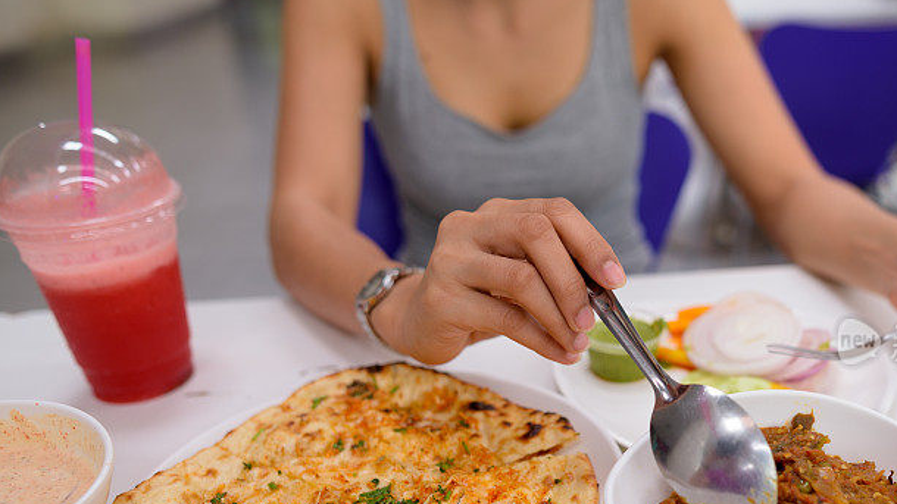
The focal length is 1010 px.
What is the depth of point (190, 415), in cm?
58.8
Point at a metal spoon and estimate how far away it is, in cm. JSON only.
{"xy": [700, 434], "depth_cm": 44.7}
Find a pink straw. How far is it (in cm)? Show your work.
Location: (86, 121)
Edge pixels: (83, 38), (88, 215)
Size in pixels = √((88 − 83)² + (215 − 38)²) = 177 px
True size ≈ 9.1 cm
Depth = focal length × true size ÷ size in pixels = 1010 × 9.1 ÷ 177 = 51.9 cm
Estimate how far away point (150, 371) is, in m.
0.596
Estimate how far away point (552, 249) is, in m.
0.489
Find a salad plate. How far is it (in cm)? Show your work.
Location: (638, 393)
Edge pixels: (559, 387), (891, 372)
Size in pixels = √((891 − 559)² + (387 − 372)²) = 332 px
True size ≈ 19.5 cm
Depth = focal length × true size ÷ size in pixels = 1010 × 19.5 ÷ 332 = 59.3 cm
